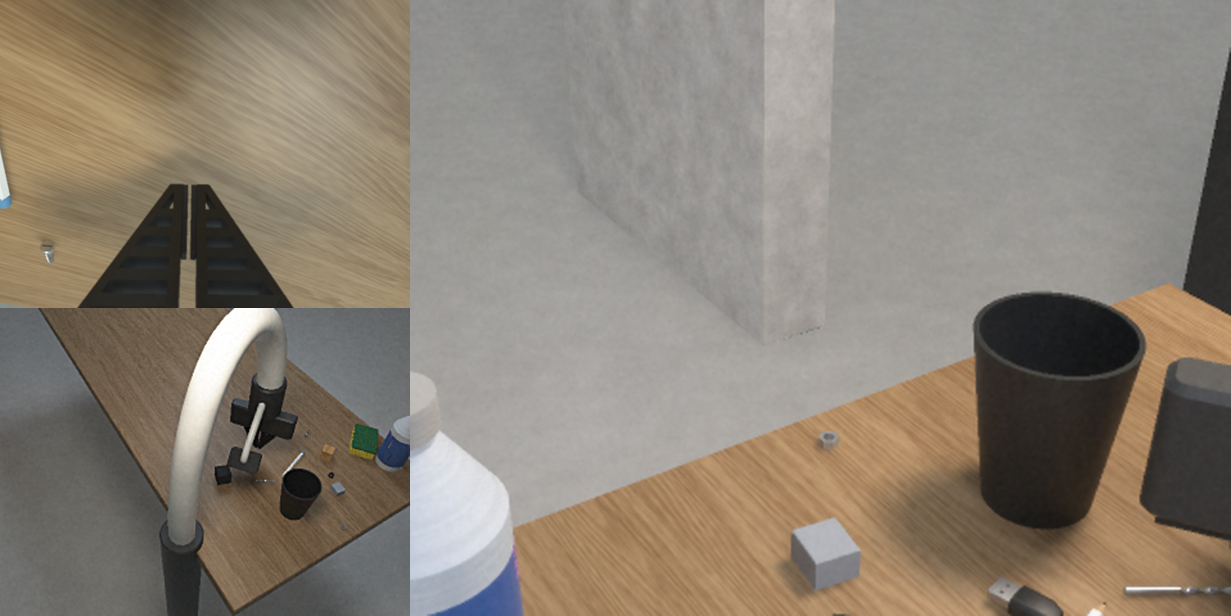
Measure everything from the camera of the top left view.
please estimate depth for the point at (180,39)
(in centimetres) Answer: 11.6 centimetres
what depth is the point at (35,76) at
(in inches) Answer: 5.0 inches
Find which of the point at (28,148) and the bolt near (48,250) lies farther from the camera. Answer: The bolt near (48,250)
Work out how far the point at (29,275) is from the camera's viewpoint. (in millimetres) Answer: 292 millimetres
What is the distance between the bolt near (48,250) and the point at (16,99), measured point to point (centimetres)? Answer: 13.3 centimetres
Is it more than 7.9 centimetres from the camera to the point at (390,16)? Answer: Yep
